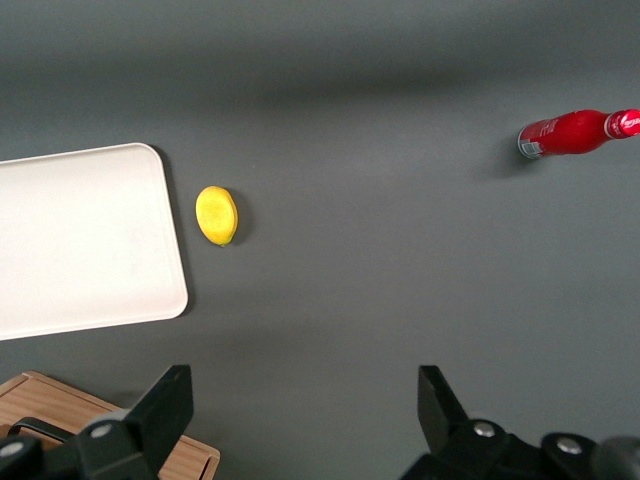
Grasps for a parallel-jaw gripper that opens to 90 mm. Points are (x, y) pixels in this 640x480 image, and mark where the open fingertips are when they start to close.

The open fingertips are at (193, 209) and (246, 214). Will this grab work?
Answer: Yes

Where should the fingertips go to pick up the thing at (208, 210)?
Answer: [[192, 205], [248, 222]]

